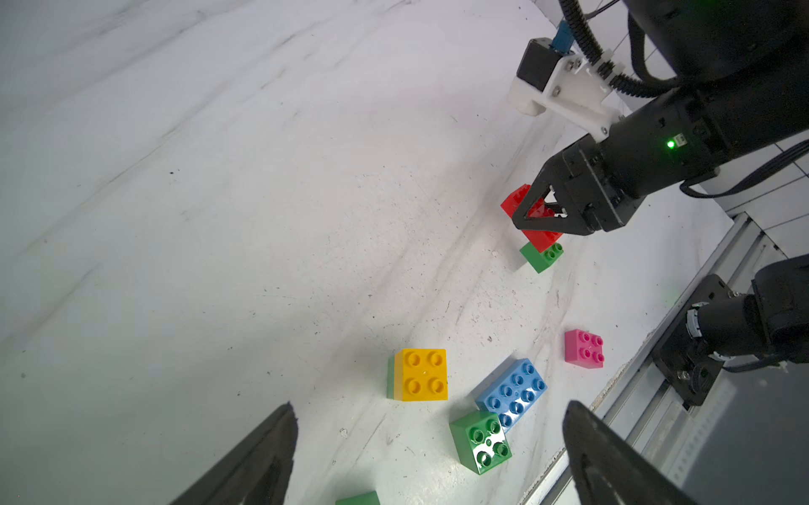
Q: Is the yellow cube less than 200 mm from where the fingers end?
A: yep
Q: In this picture, the long glossy red studded brick is left of the gripper or right? Use a full sentence.
A: To reach the long glossy red studded brick, the hand has to go right.
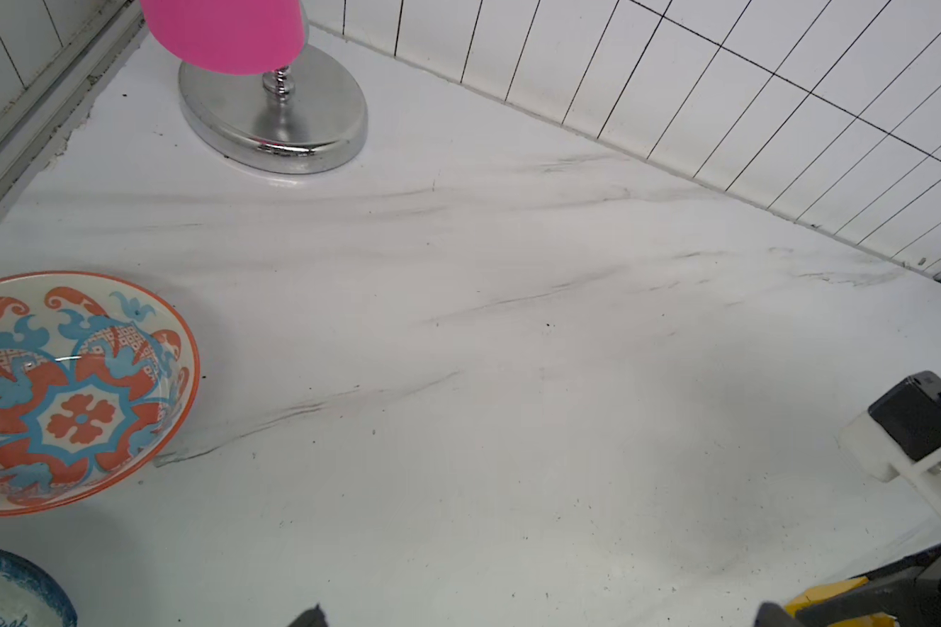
Q: Is the orange-patterned bowl at pixel x=23, y=394 less than 600 mm from where the fingers end?
A: yep
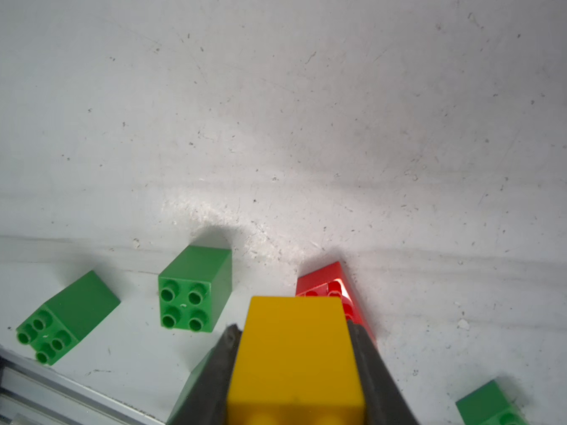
Q: Is the red brick at pixel x=333, y=287 less than 30 mm from where the fingers end?
A: nope
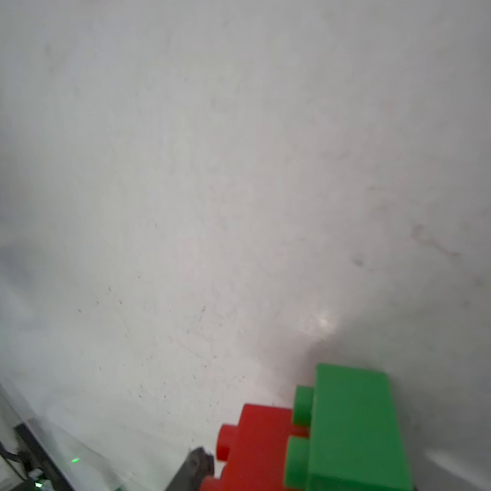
Q: Is the attached green cube less than 60 mm from where the fingers end?
A: yep
